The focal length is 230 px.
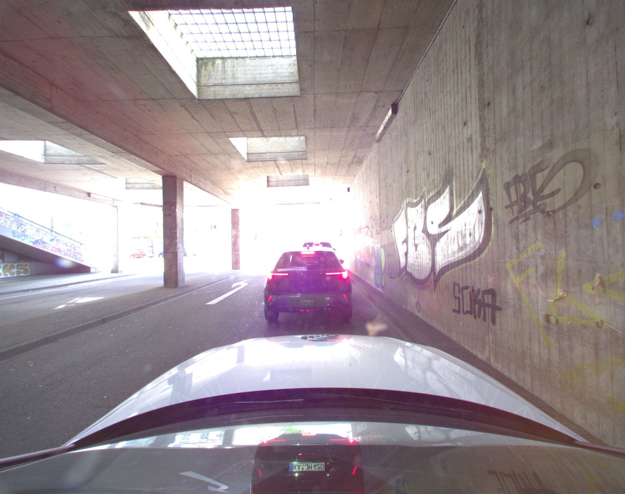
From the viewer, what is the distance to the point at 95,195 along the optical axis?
550 inches

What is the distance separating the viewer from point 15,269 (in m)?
13.1

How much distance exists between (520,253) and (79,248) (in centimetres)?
2121

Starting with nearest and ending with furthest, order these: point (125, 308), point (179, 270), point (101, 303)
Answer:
point (125, 308) → point (101, 303) → point (179, 270)

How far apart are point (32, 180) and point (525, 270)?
59.0 ft

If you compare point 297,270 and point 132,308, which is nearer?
point 297,270

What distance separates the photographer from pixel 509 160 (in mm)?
2454

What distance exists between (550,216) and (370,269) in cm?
671

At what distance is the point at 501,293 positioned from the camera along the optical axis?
2.59 m

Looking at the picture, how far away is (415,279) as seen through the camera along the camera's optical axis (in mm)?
4841

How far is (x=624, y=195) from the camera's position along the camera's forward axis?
1551 mm

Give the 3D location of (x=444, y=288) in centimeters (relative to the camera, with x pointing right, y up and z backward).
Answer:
(205, -68, -374)

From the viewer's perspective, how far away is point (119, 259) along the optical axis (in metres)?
15.8

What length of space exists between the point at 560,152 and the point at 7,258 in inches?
861

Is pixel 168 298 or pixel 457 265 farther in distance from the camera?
pixel 168 298

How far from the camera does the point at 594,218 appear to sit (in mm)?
1729

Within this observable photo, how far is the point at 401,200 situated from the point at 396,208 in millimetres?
389

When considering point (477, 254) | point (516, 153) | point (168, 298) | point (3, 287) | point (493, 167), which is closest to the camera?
point (516, 153)

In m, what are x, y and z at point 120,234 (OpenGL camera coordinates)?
(-13.29, 0.74, -15.81)

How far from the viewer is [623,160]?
5.11 ft

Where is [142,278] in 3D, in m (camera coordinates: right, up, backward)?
(-9.59, -1.80, -12.84)

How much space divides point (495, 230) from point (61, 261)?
21.3m

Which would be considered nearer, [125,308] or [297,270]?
[297,270]
